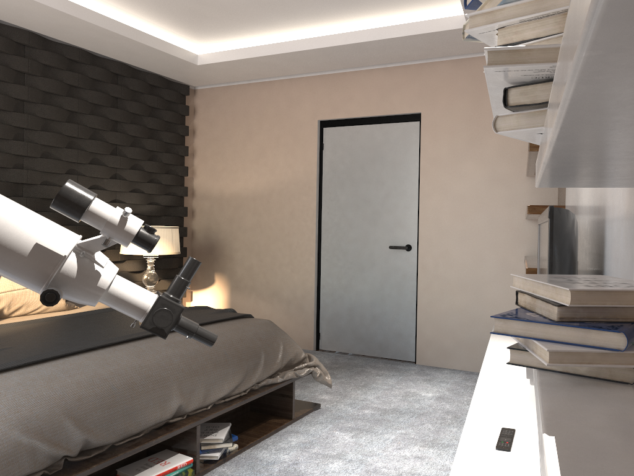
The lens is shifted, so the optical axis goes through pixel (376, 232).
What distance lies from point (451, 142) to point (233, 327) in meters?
2.36

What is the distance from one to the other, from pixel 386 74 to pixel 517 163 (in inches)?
54.0

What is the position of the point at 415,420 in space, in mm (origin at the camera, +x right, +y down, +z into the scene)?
(224, 1106, 3207)

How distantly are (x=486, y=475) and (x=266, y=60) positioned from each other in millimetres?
3812

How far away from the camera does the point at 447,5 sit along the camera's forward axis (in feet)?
12.4

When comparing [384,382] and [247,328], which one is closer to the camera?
[247,328]

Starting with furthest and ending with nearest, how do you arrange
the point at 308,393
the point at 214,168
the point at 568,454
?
1. the point at 214,168
2. the point at 308,393
3. the point at 568,454

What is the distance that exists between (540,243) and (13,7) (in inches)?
142

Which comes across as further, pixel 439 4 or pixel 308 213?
pixel 308 213

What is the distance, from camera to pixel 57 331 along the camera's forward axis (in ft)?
8.04

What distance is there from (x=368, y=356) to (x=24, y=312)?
2.69 meters

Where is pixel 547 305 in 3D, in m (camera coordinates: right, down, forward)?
(0.24, 0.10, 0.77)

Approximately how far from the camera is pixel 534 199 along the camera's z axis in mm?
4129

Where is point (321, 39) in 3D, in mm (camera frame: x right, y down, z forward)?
(-428, -1478, 4183)

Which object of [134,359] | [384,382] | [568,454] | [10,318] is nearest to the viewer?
[568,454]

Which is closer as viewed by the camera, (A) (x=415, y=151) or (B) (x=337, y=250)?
(A) (x=415, y=151)

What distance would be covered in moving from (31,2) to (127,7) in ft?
2.15

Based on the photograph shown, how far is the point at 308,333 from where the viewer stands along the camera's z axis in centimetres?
499

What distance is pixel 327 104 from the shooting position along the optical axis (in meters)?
4.90

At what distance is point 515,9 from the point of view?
694mm

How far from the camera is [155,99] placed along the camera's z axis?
4995 mm

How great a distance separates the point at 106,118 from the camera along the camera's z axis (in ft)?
14.8

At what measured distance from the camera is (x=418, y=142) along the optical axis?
180 inches
